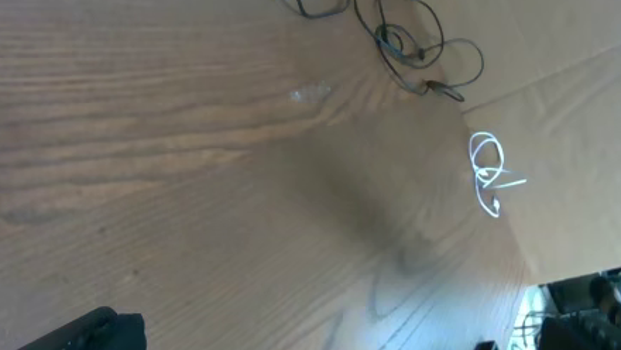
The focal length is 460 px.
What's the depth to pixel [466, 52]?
90.2 centimeters
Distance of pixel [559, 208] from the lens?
88.8 centimeters
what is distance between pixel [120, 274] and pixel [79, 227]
3.9 centimeters
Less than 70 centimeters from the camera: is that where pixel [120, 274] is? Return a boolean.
true
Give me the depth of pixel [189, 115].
39.6 centimeters
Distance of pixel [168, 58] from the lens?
40.0 centimeters
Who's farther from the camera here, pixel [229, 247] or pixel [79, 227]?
pixel [229, 247]
